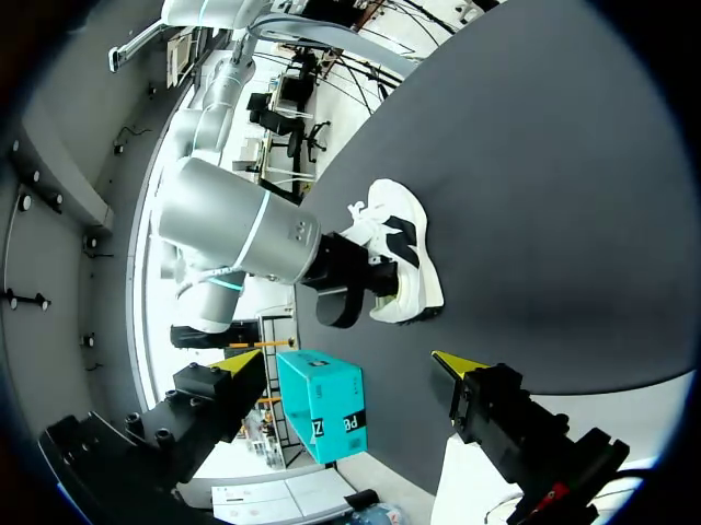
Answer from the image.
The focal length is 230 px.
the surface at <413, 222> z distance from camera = 39.7 centimeters
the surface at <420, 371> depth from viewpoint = 40.4 centimeters
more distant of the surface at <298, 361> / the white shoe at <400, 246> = The surface at <298, 361>
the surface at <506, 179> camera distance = 25.7 centimeters
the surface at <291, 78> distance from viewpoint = 344.4 centimeters
